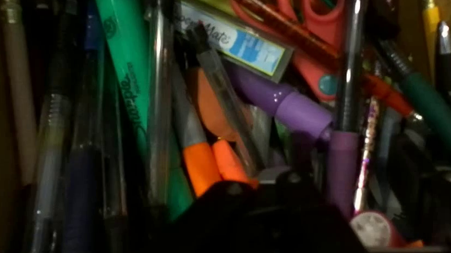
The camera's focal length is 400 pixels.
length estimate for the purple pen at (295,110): 5.6cm
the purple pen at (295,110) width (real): 1.5cm
